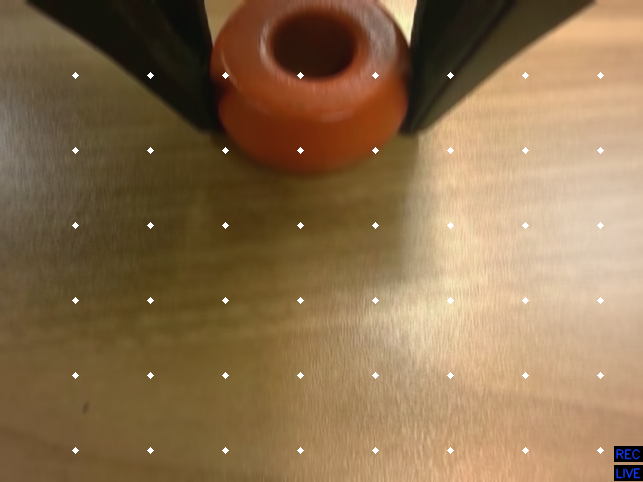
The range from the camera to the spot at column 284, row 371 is 7.4 cm.
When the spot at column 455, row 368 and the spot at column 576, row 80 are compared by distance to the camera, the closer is the spot at column 455, row 368.
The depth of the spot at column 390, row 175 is 9.0 cm.
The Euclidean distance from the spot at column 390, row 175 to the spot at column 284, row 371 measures 4.8 cm.
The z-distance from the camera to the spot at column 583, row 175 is 9.1 cm.
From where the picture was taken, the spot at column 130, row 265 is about 8.0 cm away.
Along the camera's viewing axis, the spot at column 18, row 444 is 6.8 cm out.
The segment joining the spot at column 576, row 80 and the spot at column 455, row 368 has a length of 8.3 cm.
